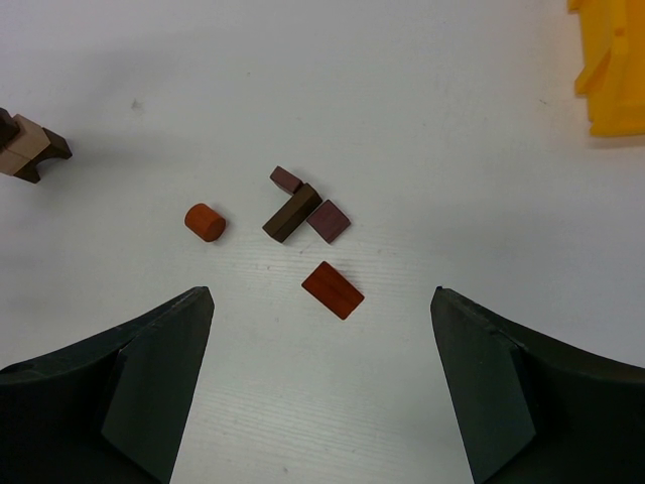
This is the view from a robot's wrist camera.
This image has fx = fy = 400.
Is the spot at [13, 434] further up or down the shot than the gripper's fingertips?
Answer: down
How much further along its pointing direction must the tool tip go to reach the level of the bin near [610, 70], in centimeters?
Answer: 21.1 centimeters
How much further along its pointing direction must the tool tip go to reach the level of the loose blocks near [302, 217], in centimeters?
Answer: 18.4 centimeters
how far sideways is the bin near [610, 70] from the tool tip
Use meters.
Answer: 0.219 meters to the right
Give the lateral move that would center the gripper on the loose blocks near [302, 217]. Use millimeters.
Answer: 17 millimeters to the left
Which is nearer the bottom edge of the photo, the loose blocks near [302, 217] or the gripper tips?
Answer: the gripper tips
